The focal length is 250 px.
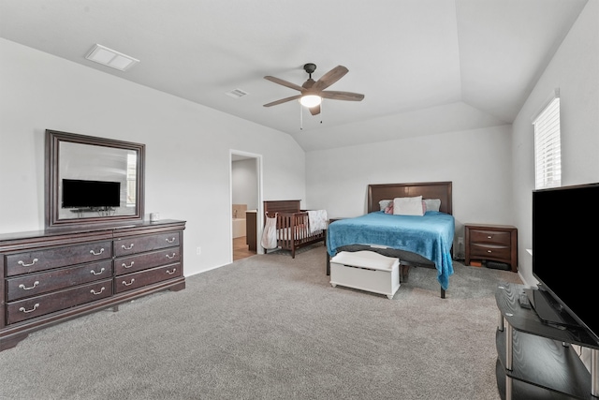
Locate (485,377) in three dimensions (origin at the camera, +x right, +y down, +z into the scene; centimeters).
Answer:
(119, 114, 161)

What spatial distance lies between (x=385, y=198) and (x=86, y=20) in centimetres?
517

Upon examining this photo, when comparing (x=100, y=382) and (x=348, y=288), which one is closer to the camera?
(x=100, y=382)

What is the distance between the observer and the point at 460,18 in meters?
2.04

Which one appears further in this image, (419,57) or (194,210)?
(194,210)

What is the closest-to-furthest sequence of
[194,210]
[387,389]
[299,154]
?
[387,389], [194,210], [299,154]

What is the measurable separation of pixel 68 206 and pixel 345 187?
195 inches

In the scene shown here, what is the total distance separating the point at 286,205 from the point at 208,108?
2682 millimetres

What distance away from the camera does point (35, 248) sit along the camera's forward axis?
2.15 metres

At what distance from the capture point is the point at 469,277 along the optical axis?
353cm

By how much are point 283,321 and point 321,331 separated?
1.27 ft

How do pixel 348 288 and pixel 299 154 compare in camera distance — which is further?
pixel 299 154

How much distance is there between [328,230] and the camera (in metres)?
3.61

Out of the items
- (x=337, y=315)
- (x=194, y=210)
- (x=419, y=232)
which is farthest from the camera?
(x=194, y=210)

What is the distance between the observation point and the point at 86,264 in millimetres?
2447

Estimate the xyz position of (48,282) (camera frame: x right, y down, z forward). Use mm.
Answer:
(-2211, 725, 2217)

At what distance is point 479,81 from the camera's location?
3107 mm

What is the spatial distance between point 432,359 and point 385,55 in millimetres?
2778

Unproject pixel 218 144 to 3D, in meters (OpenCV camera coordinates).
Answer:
(-1.38, -0.94, 4.30)

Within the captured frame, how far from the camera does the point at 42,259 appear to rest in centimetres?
219

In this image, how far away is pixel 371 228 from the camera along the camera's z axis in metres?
3.35

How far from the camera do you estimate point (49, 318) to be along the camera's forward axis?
7.22 feet

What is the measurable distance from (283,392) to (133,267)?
2182 millimetres
